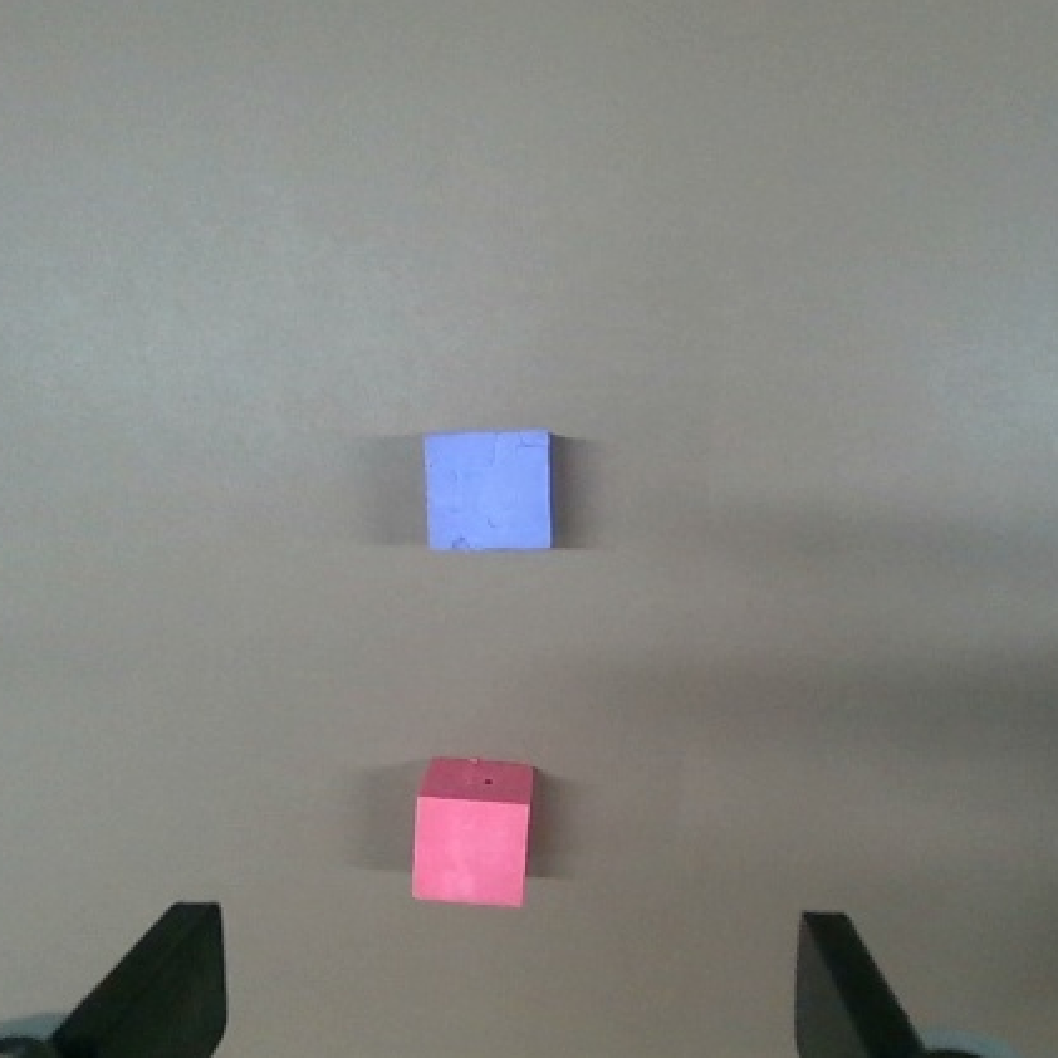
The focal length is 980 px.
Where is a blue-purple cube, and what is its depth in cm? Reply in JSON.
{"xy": [486, 488], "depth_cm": 48.6}
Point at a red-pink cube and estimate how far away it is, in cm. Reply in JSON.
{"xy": [471, 833], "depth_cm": 51.9}
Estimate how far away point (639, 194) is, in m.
0.52
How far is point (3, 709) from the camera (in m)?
0.56
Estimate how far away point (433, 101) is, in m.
0.51
